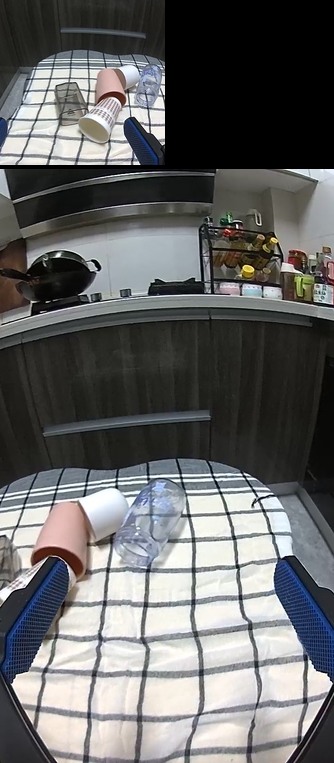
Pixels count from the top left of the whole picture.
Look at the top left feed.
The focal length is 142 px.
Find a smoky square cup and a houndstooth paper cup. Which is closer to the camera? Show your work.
Smoky square cup: at (69, 103), depth: about 32.0 cm
Houndstooth paper cup: at (99, 119), depth: about 25.2 cm
Depths: 25.2 < 32.0
Answer: houndstooth paper cup
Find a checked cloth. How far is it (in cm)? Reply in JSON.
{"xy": [57, 163], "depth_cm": 25.1}
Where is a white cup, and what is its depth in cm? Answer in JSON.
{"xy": [130, 74], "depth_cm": 35.9}
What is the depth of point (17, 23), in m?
0.919
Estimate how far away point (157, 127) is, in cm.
28.8
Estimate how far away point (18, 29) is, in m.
0.950
